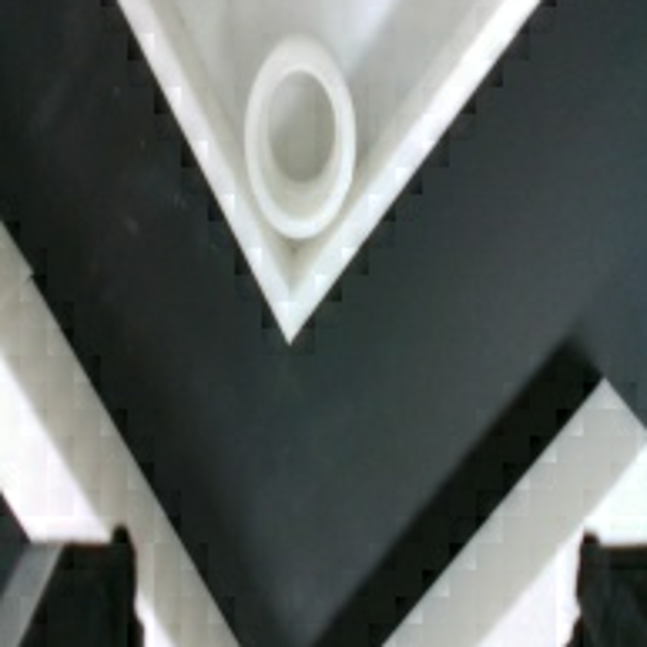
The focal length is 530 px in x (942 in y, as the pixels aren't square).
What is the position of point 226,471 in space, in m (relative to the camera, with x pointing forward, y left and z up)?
(0.199, 0.036, -0.031)

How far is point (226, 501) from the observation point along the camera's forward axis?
202mm

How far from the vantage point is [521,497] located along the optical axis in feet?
0.66

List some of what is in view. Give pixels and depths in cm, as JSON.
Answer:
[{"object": "round socket", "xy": [300, 129], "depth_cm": 17.5}, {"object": "large white panel", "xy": [410, 28], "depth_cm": 17.4}]

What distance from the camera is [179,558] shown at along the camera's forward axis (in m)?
0.20

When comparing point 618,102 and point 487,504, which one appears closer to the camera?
point 618,102

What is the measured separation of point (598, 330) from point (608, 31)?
0.06 metres

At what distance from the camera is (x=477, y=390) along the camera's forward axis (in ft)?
0.65

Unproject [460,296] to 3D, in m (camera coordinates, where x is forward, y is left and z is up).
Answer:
(0.191, -0.050, 0.005)

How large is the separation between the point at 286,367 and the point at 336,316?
0.069ft

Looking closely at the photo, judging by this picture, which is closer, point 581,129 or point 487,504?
point 581,129

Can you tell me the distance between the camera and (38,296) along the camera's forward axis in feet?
0.59

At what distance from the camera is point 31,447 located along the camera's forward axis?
0.550 feet

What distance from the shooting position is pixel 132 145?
17.6cm

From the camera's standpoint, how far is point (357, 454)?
201 mm

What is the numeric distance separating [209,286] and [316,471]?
0.184ft

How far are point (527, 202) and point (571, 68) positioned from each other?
28mm
